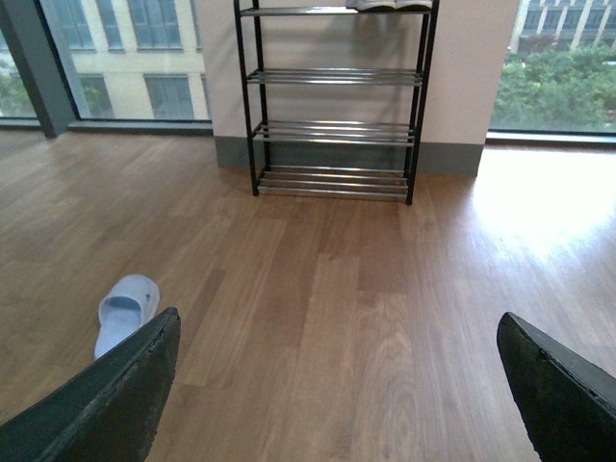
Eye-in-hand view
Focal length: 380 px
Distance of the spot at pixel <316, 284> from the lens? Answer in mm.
Its depth is about 894 mm.

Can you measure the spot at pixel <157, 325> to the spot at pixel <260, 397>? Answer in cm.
roughly 62.0 cm

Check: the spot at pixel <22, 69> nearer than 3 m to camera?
Yes.

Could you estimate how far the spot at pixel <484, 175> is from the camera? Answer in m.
Looks like 1.405 m.

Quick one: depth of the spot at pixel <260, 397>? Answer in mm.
Approximately 650 mm.

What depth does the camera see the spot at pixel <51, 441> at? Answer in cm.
It's roughly 5.8 cm from the lens.

